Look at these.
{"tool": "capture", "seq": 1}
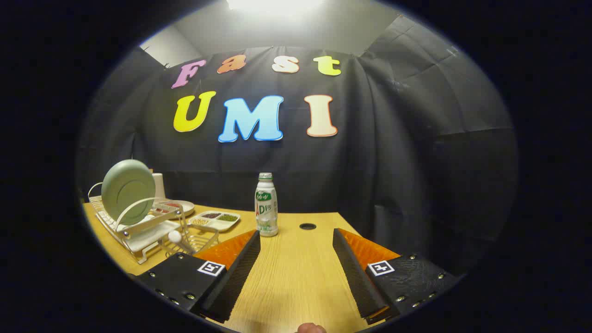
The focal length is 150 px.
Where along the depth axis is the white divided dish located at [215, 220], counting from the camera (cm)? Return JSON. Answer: {"answer_cm": 40.7}
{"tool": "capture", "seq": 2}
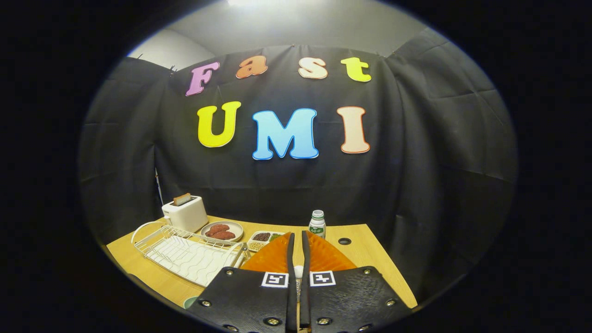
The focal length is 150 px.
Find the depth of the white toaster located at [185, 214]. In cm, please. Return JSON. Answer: {"answer_cm": 47.4}
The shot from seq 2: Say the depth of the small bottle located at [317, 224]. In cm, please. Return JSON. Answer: {"answer_cm": 44.4}
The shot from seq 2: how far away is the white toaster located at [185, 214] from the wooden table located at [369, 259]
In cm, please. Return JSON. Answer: {"answer_cm": 73.9}
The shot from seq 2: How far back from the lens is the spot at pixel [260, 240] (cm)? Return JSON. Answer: {"answer_cm": 53.1}
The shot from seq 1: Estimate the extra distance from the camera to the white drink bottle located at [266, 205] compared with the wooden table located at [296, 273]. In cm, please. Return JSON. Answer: {"answer_cm": 15.3}
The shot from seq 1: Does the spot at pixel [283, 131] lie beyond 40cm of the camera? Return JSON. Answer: {"answer": true}
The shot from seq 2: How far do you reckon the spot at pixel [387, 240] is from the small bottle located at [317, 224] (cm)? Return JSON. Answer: {"answer_cm": 65.2}
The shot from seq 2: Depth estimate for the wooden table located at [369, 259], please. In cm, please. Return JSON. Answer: {"answer_cm": 40.0}
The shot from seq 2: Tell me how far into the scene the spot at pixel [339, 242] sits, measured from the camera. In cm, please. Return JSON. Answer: {"answer_cm": 54.2}
